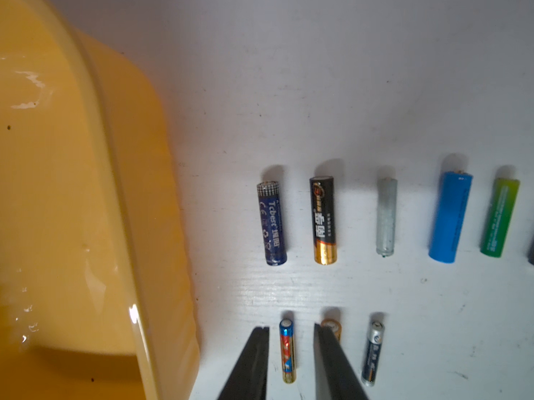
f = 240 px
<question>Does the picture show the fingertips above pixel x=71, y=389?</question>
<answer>yes</answer>
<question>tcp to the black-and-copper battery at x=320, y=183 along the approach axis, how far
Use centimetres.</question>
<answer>6 cm</answer>
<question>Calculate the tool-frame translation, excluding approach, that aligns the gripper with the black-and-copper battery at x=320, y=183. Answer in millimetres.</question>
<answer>17 mm to the right, 36 mm up</answer>
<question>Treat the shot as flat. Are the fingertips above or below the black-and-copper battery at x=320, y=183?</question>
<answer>below</answer>
